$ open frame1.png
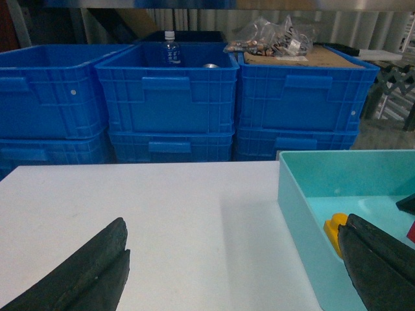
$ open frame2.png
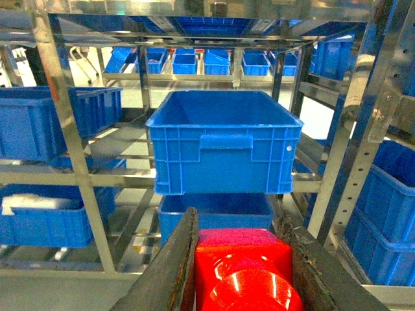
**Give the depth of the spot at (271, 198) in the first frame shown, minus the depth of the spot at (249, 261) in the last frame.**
43 centimeters

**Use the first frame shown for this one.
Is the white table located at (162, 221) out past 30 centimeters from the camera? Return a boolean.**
True

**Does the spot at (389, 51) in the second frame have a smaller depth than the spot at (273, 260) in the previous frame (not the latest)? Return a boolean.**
False

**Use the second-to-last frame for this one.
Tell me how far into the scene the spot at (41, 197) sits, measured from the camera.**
50 centimeters

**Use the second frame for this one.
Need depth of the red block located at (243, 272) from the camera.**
7 centimeters

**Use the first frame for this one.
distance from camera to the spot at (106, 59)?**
62 centimeters

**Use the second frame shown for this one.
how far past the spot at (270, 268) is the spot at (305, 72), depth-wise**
108 centimeters

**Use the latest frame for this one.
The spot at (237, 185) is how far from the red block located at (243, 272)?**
51 centimeters

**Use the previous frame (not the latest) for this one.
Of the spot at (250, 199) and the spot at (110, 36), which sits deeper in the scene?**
The spot at (110, 36)

